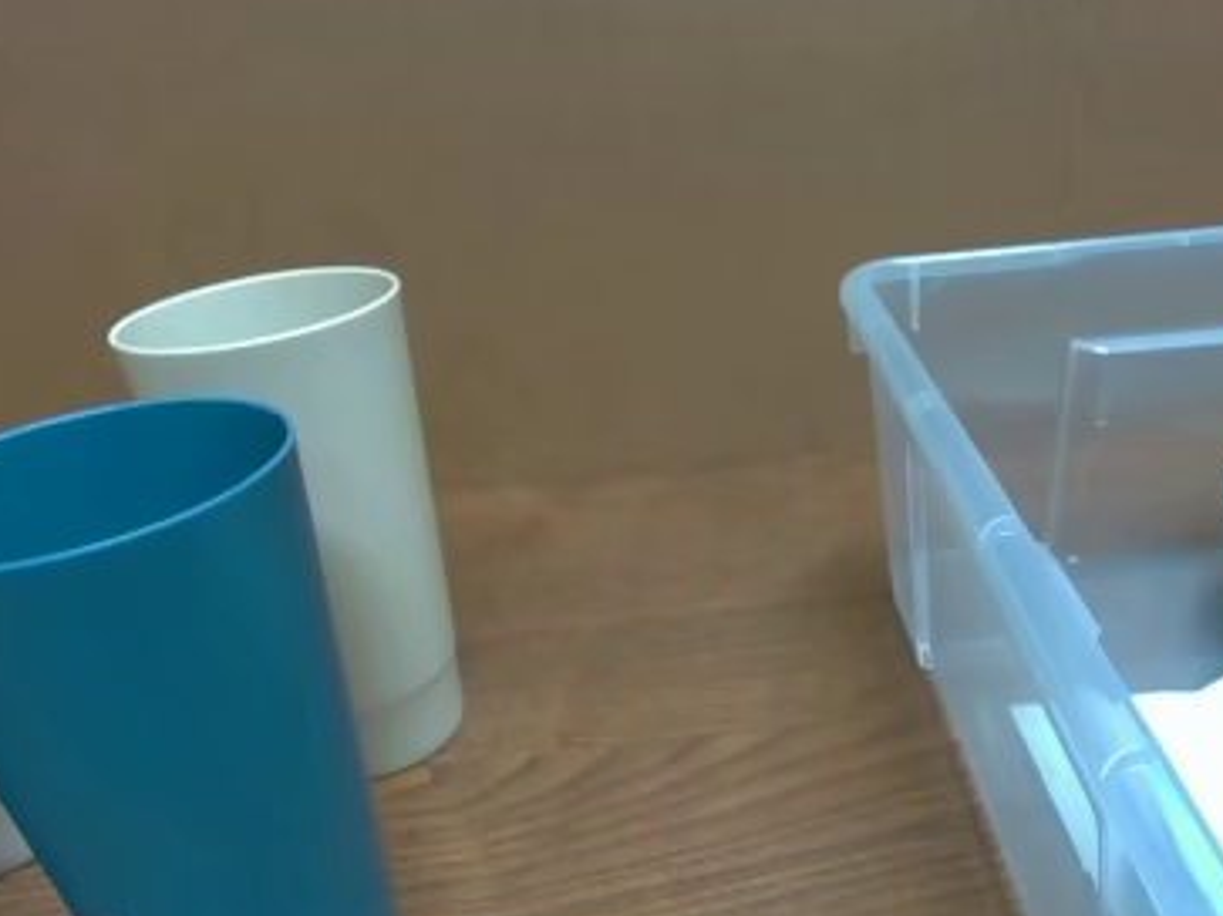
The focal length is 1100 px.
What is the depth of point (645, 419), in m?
0.607
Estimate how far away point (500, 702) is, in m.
0.435
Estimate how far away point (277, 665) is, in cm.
23.6
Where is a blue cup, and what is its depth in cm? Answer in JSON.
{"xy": [82, 557], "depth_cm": 19.9}
